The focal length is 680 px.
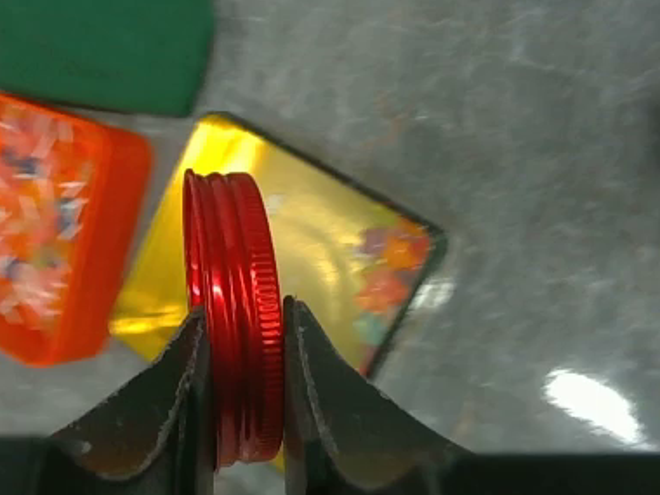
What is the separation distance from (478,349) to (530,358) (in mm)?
29

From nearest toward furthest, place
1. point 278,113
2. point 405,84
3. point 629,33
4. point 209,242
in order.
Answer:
point 209,242
point 629,33
point 405,84
point 278,113

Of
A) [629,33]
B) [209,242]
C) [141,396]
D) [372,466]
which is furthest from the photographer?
[629,33]

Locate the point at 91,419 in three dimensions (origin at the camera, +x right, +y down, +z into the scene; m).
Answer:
(-0.030, 0.022, 0.083)

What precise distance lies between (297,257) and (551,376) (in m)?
0.167

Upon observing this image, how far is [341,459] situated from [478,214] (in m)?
0.349

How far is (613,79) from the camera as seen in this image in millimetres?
376

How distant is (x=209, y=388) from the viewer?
0.319 feet

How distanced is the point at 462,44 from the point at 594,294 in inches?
6.33

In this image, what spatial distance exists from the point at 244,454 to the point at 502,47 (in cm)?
33.2

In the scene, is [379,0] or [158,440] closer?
[158,440]

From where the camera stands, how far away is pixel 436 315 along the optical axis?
0.416 m

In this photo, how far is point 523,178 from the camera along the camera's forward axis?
395 millimetres

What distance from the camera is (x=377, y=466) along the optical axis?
2.66 inches

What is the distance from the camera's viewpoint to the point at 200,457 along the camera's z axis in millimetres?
87

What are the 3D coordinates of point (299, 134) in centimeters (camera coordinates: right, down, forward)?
(-2.1, -7.5, 45.4)

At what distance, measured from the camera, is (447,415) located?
41.4cm

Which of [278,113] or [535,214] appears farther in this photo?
[278,113]

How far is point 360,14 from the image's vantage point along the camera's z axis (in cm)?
43.6

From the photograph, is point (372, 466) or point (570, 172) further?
point (570, 172)

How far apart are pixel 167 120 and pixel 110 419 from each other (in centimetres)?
44.2

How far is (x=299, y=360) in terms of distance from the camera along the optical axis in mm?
108

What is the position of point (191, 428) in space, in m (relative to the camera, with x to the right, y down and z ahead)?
(-0.017, 0.022, 0.081)
